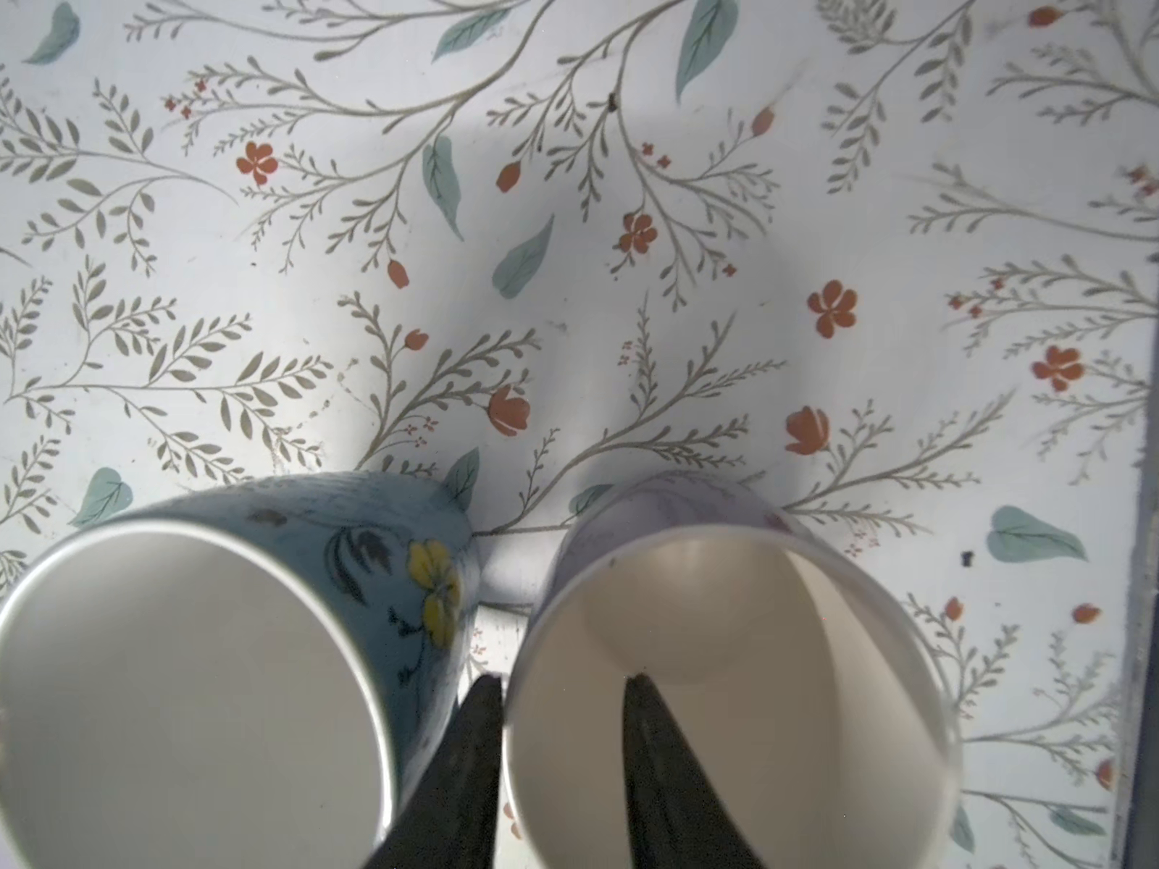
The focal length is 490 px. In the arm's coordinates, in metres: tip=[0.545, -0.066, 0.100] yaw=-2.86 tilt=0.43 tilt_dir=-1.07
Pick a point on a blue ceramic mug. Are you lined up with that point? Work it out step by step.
Blue ceramic mug: pixel (296, 577)
Spot straight below the gripper: (581, 556)
Error right in the picture ≈ -0.041 m
Error up in the picture ≈ 0.027 m (measured in the arm's xy plane; from this camera angle, the point appears below the landing spot)
Picture right, in the arm's axes = (cos(yaw), sin(yaw)) = (cos(-2.86), sin(-2.86)) = (-0.961, -0.278)
Picture up, in the arm's axes = (-sin(yaw), cos(yaw)) = (0.278, -0.961)
Move = error right × picture right + error up × picture up = -0.041 × (-0.961, -0.278) + 0.027 × (0.278, -0.961) = (0.047, -0.015) m
Target = tip + move = (0.545, -0.066) + (0.047, -0.015) = (0.592, -0.081) m
Length of the move = √(0.047² + (-0.015)²) = 0.049 m
Lined up (within 0.02 m)? 0.049 ≥ 0.02, so no
